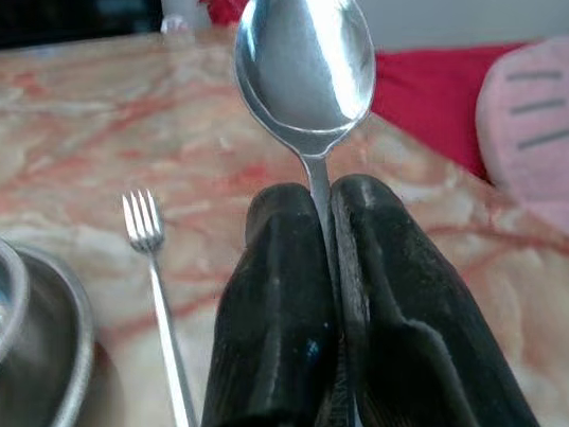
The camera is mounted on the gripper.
| the steel spoon at pixel (305, 49) camera range | 0.12 m |
| the spot at (213, 188) to the steel spoon at pixel (305, 49) straight line | 0.24 m |
| the spot at (142, 193) vs the spot at (55, 144) nearer | the spot at (142, 193) |
| farther from lens, the spot at (22, 171) or the spot at (361, 307) | the spot at (22, 171) |
| the spot at (528, 78) range from camera | 0.65 m |
| the spot at (123, 362) depth estimate | 0.21 m |
